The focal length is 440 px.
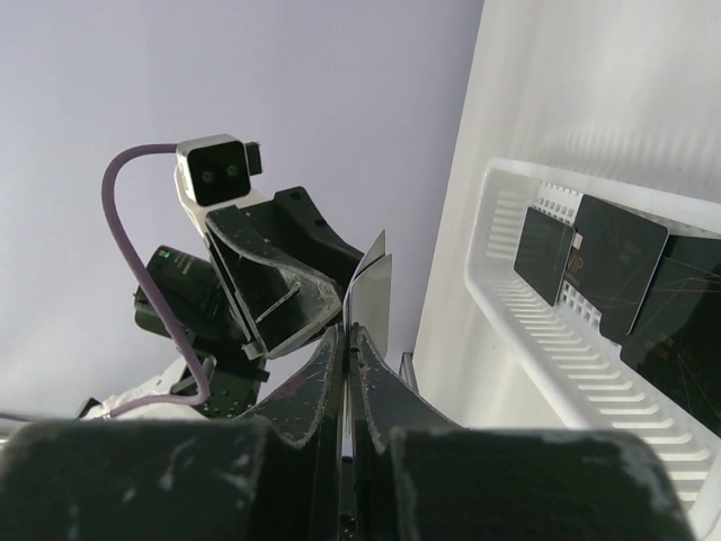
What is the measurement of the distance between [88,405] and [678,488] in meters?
0.56

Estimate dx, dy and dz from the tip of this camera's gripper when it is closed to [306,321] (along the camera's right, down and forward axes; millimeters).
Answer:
(-25, 6, 92)

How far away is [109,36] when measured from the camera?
2.024 feet

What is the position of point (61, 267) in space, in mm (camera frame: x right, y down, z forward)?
(-515, -11, 752)

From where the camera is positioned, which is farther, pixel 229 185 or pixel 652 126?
pixel 229 185

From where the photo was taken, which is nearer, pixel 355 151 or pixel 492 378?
pixel 492 378

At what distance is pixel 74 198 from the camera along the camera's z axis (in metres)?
0.71

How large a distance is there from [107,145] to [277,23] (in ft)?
1.05

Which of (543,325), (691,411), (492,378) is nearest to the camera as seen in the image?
(691,411)

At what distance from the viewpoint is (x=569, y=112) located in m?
0.31

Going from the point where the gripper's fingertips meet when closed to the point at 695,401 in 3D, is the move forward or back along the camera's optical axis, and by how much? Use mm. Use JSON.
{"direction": "forward", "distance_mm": 20}

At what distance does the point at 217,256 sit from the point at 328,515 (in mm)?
246

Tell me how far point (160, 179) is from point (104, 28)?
0.22 m

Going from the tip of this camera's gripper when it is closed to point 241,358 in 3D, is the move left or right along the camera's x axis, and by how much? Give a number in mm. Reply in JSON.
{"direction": "left", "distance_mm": 96}

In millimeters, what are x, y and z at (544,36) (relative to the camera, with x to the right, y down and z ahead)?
(153, -198, 363)

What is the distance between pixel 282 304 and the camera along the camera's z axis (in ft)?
0.85

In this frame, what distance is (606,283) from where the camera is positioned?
0.766 ft

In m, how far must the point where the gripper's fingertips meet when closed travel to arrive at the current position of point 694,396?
0.14

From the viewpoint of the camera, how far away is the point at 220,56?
62.9cm

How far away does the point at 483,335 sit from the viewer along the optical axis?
0.43 m

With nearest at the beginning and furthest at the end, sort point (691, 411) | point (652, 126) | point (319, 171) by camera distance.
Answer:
point (691, 411)
point (652, 126)
point (319, 171)

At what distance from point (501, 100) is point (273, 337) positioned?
348 millimetres

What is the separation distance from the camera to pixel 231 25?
614 millimetres

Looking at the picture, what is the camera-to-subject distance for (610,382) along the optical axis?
22.0cm

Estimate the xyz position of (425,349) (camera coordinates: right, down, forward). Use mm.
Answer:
(99, 115, 672)

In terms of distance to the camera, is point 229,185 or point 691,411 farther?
point 229,185

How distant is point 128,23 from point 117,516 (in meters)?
0.75
